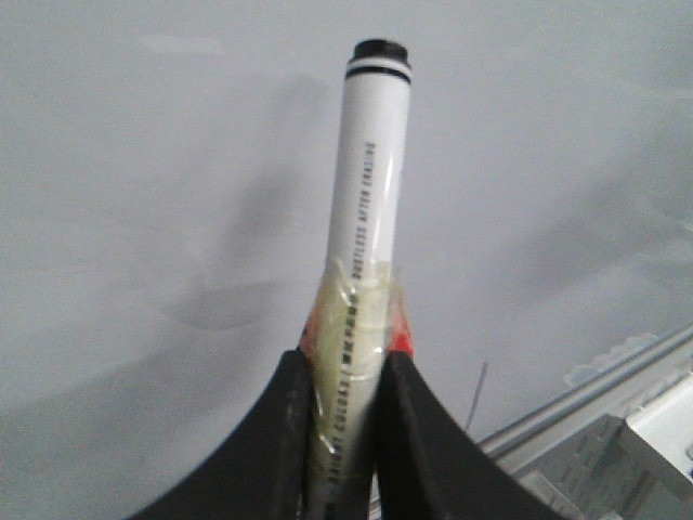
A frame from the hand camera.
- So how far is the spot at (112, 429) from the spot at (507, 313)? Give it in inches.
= 7.3
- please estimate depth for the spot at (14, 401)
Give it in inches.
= 5.1
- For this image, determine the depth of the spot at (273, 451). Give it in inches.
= 3.0
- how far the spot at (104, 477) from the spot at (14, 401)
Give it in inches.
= 1.7
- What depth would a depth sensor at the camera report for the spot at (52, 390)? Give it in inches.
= 5.3
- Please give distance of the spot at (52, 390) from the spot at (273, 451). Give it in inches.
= 3.4
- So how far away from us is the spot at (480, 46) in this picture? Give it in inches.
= 6.6
